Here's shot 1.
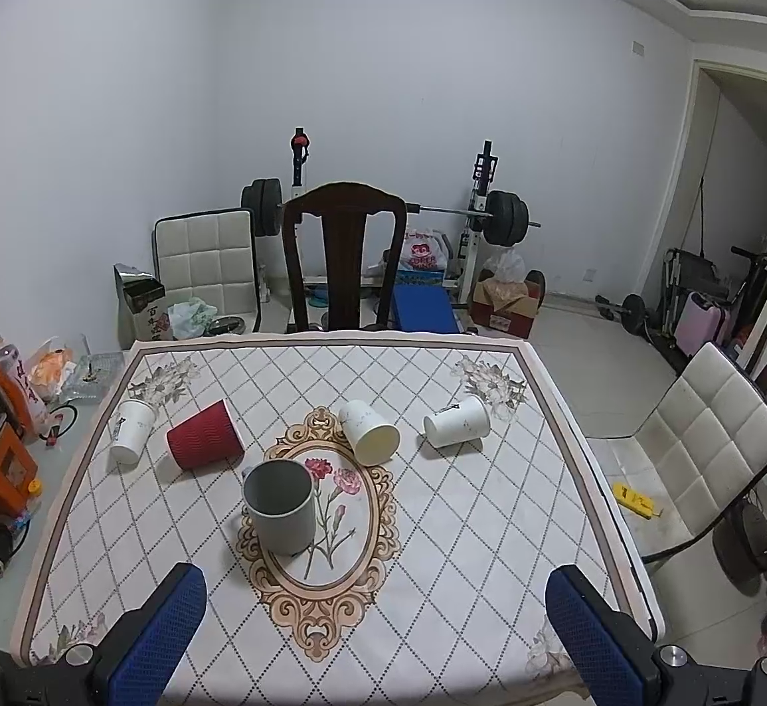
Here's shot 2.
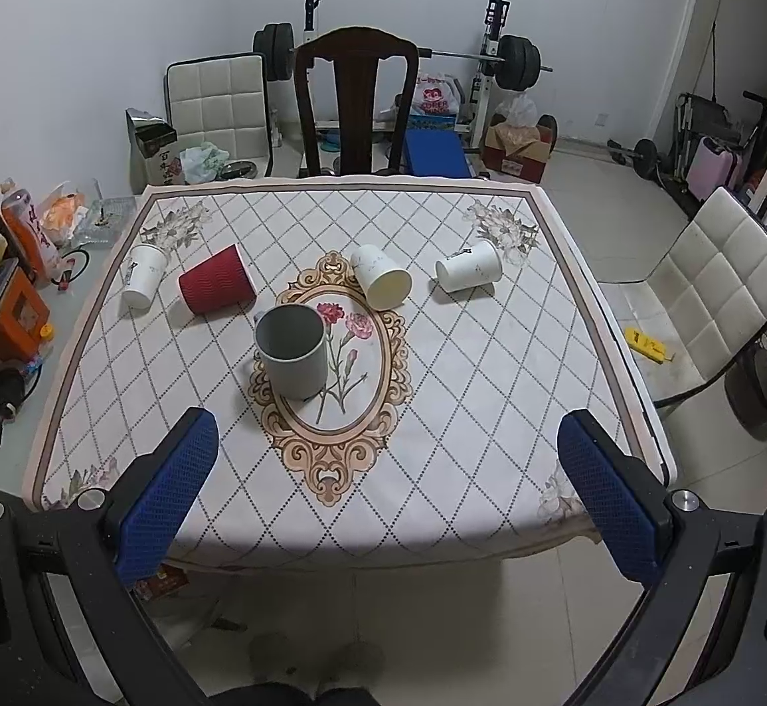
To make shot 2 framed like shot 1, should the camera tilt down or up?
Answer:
up
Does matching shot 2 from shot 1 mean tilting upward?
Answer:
no
